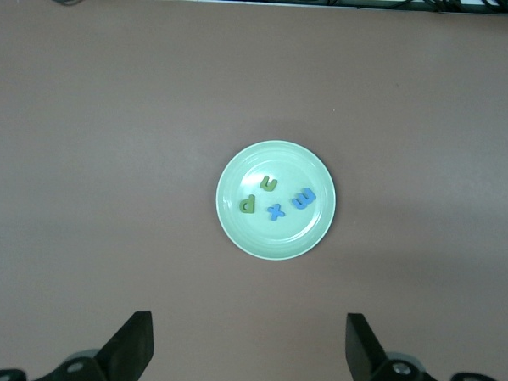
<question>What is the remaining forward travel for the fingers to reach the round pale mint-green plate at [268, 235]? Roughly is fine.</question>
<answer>approx. 41cm</answer>
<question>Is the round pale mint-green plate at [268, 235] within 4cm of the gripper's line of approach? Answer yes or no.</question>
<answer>yes</answer>
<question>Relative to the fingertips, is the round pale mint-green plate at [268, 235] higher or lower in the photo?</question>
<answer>higher</answer>
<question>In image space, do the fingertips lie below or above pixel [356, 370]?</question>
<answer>above</answer>
